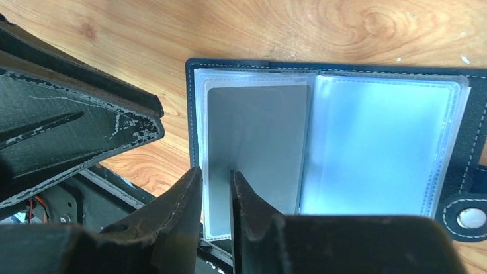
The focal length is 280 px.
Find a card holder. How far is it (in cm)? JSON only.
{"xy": [335, 134], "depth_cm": 14.7}
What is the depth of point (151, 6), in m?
0.19
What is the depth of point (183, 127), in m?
0.20
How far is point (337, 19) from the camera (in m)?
0.14
